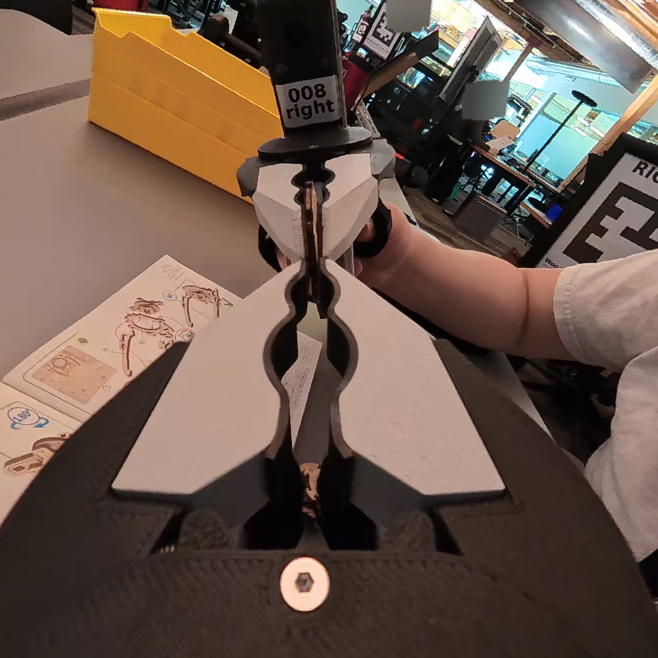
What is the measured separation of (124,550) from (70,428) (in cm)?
14.4

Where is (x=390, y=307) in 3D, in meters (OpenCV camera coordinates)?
(0.016, -0.006, 0.107)

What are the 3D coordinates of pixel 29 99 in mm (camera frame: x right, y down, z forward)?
(-293, -226, 375)

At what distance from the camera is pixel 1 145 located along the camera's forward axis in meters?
0.30

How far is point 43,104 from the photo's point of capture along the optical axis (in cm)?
38.4

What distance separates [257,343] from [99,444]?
37mm

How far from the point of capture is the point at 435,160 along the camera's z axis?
2719mm

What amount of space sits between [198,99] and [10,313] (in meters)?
0.28

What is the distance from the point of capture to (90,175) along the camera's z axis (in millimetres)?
335

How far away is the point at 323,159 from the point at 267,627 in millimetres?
231

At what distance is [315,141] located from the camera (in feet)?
0.80

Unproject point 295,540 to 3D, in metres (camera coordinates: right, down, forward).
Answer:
(-0.017, 0.101, 0.204)

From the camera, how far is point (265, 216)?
0.18 meters

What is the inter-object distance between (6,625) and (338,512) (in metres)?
0.19

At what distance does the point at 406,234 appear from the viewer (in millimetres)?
317

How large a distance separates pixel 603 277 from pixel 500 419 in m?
0.41

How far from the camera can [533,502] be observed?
6.6 cm

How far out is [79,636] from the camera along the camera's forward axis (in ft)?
0.16
